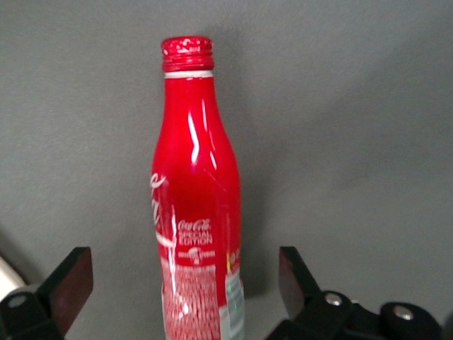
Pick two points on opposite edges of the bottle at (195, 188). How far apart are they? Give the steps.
True span ≈ 4.6 cm
Edge pixels: (151, 190), (240, 187)
Span in pixels = √((240 - 151)² + (190 - 187)²) = 89 px
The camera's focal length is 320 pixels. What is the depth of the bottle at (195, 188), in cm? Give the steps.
Distance from the camera = focal length · true span / span in pixels = 320 · 4.6 / 89 = 16.5 cm
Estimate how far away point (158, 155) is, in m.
0.16
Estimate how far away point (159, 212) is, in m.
0.16
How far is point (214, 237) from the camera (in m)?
0.16
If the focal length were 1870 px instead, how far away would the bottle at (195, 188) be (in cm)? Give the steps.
Distance from the camera = focal length · true span / span in pixels = 1870 · 4.6 / 89 = 96.7 cm
